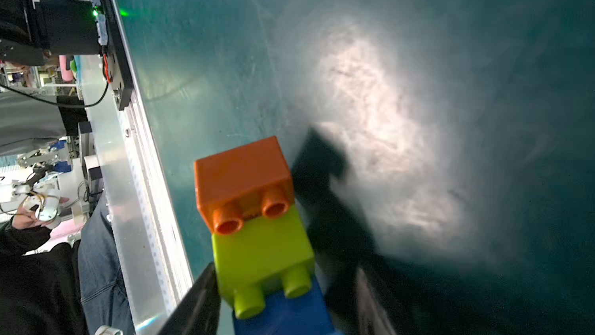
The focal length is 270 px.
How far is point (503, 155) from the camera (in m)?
0.061
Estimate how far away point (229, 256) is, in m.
0.084
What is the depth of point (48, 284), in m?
0.891
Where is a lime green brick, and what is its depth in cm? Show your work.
Pixel: (262, 257)
Opposite edges: (218, 281), (310, 246)
Size in the image = √((310 − 218)² + (281 − 246)²) = 98 px
Real size ≈ 3.0 cm
Distance from the camera = focal length × real size / size in the image = 270 × 3.0 / 98 = 8.3 cm
